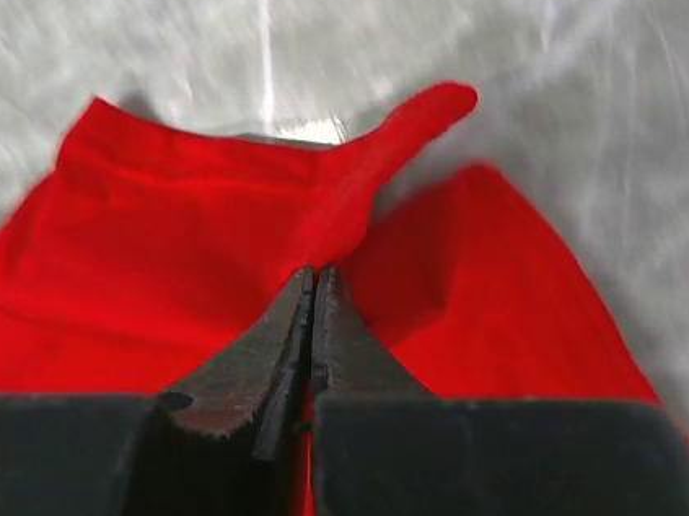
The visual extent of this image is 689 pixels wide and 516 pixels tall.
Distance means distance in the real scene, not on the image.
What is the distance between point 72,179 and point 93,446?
23.9 centimetres

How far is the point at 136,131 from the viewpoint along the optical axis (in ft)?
0.790

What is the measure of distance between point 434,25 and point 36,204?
17.0cm

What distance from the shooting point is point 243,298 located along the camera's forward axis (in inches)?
9.41

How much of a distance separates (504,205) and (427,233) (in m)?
0.028

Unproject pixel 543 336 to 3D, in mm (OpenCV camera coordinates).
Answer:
(69, 27, 224)

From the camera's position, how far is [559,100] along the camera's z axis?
0.210 meters

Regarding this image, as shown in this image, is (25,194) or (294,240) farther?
(25,194)

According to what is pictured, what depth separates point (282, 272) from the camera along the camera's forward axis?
0.773ft

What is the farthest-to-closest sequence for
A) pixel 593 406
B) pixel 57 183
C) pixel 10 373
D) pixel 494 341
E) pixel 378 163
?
pixel 10 373 > pixel 57 183 > pixel 494 341 > pixel 378 163 > pixel 593 406

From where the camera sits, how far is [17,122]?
252mm

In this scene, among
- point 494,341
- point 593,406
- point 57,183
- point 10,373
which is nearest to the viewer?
point 593,406

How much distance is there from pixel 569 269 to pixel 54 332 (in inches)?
8.11

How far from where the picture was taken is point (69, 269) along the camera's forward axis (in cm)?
25.3

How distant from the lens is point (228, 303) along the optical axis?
0.240 meters

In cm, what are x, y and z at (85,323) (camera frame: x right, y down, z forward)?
(-10.5, 2.6, 26.0)

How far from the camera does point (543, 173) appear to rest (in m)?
0.216

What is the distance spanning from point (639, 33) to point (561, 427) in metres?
0.203

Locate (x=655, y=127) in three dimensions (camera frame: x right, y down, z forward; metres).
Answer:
(0.102, -0.043, 0.206)

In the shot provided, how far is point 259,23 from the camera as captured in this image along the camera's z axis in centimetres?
22.3

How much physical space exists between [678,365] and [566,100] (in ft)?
0.326

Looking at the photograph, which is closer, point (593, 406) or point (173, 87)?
point (593, 406)

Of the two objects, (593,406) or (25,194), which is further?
(25,194)
